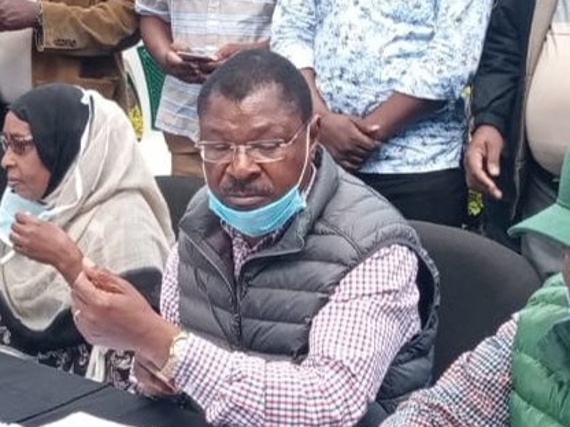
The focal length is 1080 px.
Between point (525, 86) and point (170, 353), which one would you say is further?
point (525, 86)

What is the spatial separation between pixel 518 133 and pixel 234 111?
1045 millimetres

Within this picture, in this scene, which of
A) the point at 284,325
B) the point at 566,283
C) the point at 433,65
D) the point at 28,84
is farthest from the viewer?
the point at 28,84

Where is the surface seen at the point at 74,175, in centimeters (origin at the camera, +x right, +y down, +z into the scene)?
(-49, -9, 250)

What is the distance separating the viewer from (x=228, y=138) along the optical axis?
6.56 feet

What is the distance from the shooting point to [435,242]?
228cm

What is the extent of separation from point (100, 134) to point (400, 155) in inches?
31.4

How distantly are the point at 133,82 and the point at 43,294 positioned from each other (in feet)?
11.2

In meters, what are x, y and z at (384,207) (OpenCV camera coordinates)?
(0.18, -0.01, 2.01)

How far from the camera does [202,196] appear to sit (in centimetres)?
213

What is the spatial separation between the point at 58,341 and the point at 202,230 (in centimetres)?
62

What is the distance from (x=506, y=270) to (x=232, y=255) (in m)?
0.55

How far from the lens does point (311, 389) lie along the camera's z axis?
5.75 feet

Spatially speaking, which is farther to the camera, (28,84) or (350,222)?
(28,84)

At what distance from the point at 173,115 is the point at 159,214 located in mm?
752

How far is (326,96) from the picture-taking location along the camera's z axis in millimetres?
2910

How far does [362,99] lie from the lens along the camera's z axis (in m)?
2.84

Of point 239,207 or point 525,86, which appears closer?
point 239,207

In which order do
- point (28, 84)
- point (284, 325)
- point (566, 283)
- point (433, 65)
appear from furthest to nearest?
point (28, 84), point (433, 65), point (284, 325), point (566, 283)

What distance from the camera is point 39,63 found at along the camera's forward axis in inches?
140

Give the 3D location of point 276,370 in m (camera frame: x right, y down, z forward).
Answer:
(-0.01, 0.26, 1.78)

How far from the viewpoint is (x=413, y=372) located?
6.58 feet

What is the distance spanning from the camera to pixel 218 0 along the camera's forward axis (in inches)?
126
